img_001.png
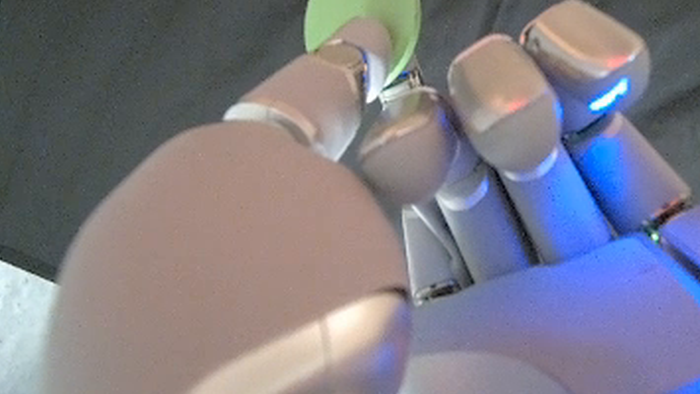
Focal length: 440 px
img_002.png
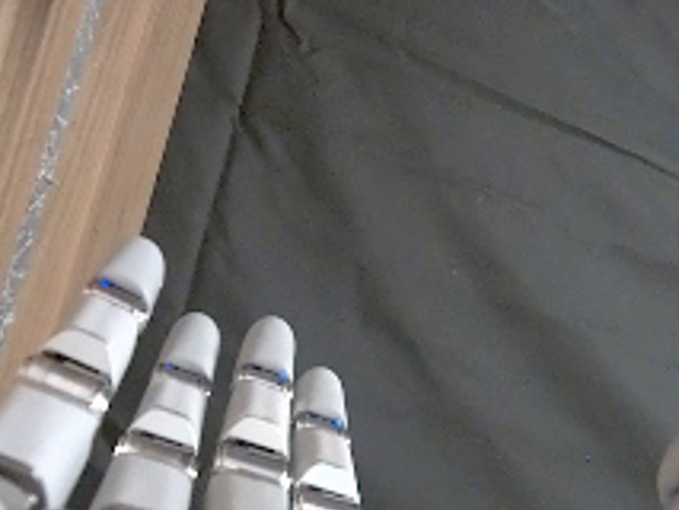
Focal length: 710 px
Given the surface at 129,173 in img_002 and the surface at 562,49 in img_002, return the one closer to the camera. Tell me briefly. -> The surface at 129,173 in img_002, it seems.
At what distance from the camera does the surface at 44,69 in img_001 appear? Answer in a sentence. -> That's 0.797 m.
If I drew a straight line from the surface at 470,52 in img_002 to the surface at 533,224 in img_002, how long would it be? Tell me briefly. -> Looks like 0.163 m.
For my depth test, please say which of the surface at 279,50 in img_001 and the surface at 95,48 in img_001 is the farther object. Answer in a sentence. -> The surface at 95,48 in img_001, it's more distant.
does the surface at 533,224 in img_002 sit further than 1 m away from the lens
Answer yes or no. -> No.
